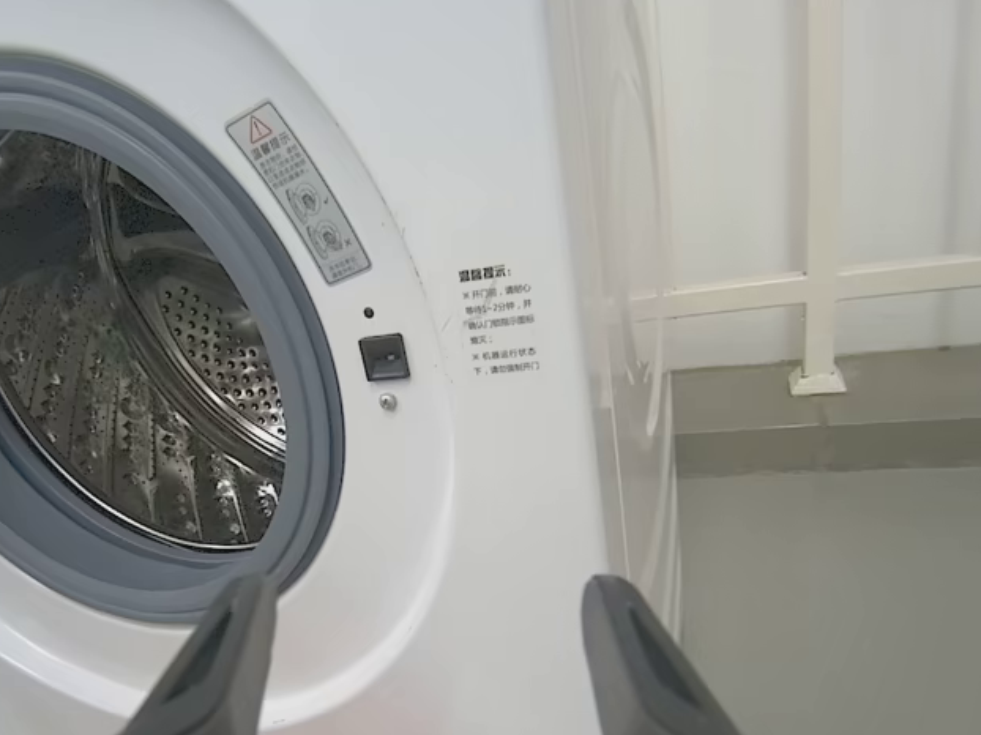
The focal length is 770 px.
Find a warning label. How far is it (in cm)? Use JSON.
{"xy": [261, 136], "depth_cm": 33.9}
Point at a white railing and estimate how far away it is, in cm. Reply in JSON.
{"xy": [836, 281], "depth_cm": 100.8}
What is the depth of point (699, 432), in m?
1.073
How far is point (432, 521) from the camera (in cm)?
40.2
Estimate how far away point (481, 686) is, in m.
0.420
